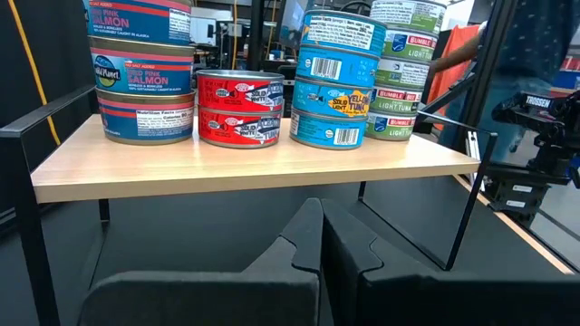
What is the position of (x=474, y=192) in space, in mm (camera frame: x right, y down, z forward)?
(214, 31, 343)

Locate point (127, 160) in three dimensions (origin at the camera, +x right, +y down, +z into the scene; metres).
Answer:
(-0.126, -0.004, 0.223)

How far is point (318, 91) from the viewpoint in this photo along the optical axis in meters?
0.292

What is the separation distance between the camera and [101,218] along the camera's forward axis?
381 mm

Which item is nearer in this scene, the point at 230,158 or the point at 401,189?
the point at 230,158

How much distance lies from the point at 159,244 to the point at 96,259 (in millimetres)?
64

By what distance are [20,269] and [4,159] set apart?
199 mm

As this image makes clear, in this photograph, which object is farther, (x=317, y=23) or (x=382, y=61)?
(x=382, y=61)

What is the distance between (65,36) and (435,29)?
5.146 ft

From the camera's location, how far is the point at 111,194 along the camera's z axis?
19.3 cm

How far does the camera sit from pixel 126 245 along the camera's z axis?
0.341m

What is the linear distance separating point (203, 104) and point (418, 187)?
47.1cm

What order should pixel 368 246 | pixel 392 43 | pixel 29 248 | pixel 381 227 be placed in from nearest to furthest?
pixel 368 246, pixel 29 248, pixel 392 43, pixel 381 227

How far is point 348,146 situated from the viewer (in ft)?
1.046

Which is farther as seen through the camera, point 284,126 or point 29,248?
point 284,126

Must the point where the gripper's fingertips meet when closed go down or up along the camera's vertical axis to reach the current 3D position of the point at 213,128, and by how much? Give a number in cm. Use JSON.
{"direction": "up", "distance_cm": 5.5}

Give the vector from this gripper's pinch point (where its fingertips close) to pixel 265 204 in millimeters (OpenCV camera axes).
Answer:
(-52, 41, 354)

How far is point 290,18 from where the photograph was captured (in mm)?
1265

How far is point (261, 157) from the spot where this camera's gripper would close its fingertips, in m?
0.163

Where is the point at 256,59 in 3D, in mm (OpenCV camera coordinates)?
(-140, -420, 1155)

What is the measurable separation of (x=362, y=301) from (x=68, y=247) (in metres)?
0.380

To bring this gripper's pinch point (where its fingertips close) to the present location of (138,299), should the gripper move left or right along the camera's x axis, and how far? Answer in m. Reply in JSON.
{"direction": "left", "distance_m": 0.029}

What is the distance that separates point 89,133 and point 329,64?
23.6 cm

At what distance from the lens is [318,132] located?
0.307 m

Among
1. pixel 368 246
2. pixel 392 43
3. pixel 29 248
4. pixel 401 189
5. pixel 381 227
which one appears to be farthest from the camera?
pixel 401 189

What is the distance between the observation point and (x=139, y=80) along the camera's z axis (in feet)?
0.782

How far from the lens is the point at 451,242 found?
0.423 m
